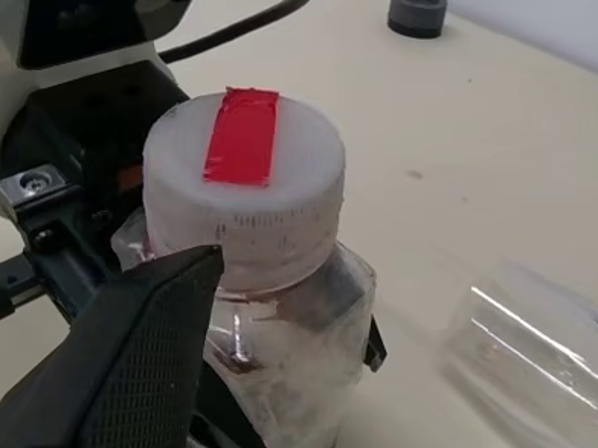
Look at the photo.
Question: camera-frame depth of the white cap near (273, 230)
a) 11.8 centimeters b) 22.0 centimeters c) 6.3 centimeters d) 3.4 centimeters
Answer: a)

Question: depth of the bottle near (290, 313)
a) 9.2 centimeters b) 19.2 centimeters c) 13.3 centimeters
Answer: c)

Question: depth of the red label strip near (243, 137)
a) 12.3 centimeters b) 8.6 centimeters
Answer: a)

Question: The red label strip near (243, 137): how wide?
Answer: 1.2 centimeters

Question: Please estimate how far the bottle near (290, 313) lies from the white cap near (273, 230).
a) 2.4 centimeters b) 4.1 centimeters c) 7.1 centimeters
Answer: a)

